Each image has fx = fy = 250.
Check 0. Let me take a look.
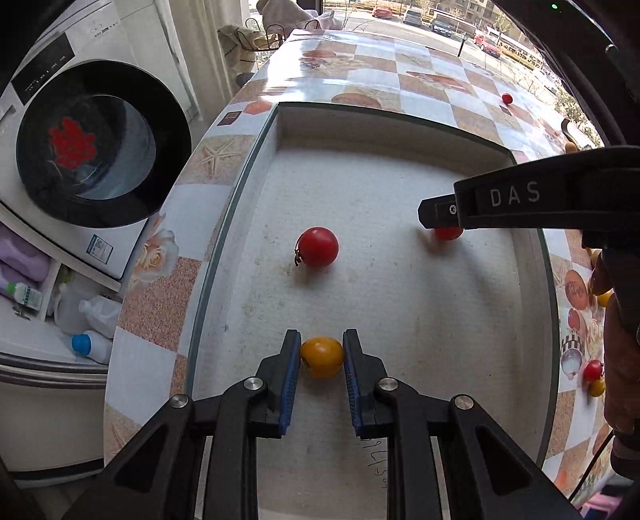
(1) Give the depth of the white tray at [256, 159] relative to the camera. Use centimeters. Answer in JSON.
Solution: {"result_cm": 14.6}
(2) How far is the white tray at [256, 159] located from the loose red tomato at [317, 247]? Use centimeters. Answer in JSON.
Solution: {"result_cm": 7.5}
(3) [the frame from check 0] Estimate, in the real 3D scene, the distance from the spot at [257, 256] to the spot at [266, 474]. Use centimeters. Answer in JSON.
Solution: {"result_cm": 13.5}
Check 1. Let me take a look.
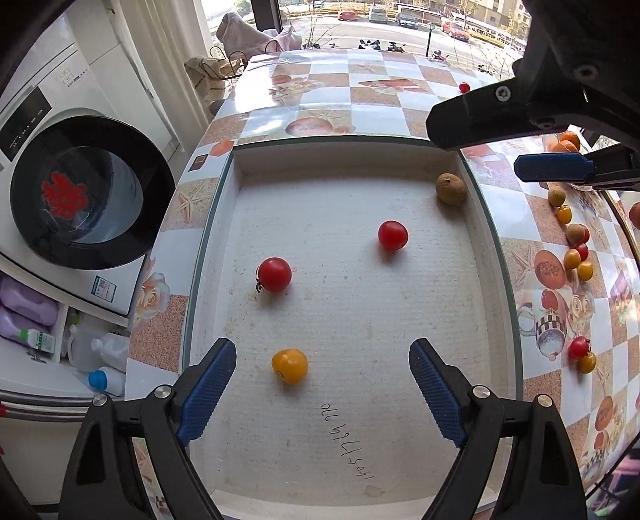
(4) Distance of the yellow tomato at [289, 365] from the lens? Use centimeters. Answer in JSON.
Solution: {"result_cm": 13.7}
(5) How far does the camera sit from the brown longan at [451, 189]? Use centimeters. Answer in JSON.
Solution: {"result_cm": 17.7}
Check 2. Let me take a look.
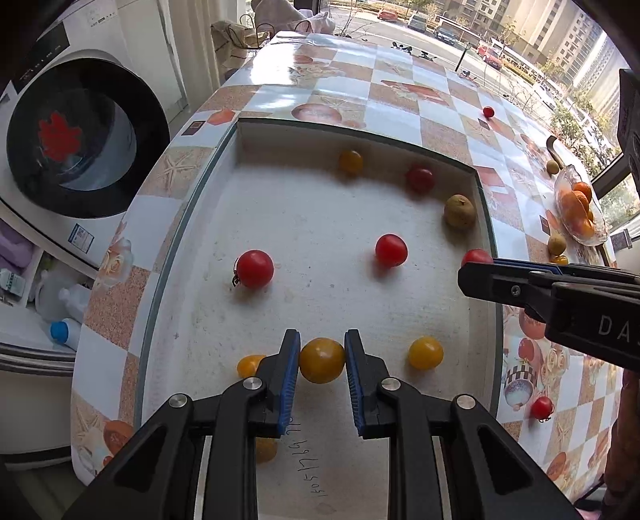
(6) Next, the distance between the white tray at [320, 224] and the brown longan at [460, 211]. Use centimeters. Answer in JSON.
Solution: {"result_cm": 11.0}
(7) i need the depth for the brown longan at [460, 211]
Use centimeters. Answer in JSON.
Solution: {"result_cm": 16.7}
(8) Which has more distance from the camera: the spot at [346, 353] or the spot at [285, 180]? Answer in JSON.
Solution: {"result": "spot at [285, 180]"}
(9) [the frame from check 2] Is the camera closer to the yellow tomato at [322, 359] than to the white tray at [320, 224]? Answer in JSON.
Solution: {"result": true}
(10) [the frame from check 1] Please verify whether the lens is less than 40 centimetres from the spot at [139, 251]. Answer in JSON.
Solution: {"result": false}
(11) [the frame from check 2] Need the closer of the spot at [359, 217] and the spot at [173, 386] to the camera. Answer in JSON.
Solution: {"result": "spot at [173, 386]"}
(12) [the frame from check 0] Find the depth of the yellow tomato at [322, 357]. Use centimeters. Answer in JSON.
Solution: {"result_cm": 11.3}
